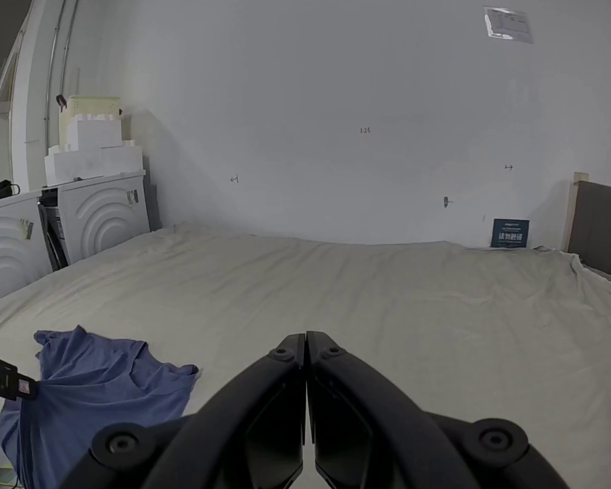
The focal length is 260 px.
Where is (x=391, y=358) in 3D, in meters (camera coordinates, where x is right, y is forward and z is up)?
(0.155, 0.440, -0.211)

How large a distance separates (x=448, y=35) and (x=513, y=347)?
111.3 centimetres

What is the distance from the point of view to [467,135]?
0.850 metres

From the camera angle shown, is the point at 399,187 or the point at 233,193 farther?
the point at 233,193

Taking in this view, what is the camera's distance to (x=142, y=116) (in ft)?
4.468

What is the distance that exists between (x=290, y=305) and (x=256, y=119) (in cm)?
90.4

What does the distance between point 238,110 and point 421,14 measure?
37.60 inches

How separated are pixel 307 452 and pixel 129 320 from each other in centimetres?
52.0

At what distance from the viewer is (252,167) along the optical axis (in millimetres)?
1208

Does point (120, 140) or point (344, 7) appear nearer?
point (344, 7)

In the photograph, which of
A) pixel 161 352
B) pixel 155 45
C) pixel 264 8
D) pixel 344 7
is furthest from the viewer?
pixel 155 45

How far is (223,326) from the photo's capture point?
0.546m

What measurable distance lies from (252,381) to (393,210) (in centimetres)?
106.3

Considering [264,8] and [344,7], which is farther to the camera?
[264,8]

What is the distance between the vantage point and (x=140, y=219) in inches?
52.71

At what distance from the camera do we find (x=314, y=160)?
3.595ft

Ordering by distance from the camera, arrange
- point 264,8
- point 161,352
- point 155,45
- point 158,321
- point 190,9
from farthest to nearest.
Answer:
point 155,45 > point 190,9 > point 264,8 > point 158,321 > point 161,352

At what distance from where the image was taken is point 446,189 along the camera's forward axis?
949mm

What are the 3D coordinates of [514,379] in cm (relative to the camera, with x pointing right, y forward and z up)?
(35.5, 32.2, -24.4)

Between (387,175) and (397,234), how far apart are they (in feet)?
0.828

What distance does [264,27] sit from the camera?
3.122ft

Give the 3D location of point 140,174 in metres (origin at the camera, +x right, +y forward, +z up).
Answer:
(-0.972, 1.310, 0.391)

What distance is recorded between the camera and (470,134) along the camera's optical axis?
84.2cm
